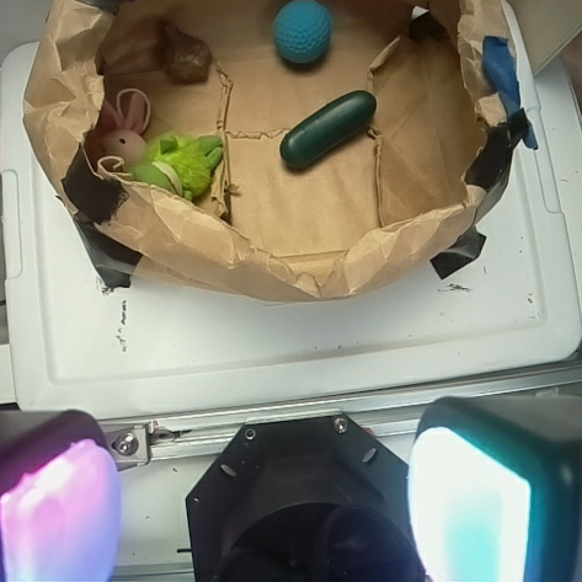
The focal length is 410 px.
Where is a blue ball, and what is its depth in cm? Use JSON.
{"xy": [300, 31], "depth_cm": 26.8}
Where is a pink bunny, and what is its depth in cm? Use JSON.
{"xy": [124, 128], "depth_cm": 28.1}
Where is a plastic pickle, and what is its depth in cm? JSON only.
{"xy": [326, 131], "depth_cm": 27.1}
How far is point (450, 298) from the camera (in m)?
0.278
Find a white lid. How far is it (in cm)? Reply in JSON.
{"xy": [306, 335], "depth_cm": 27.7}
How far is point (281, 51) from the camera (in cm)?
28.0
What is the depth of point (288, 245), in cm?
28.2
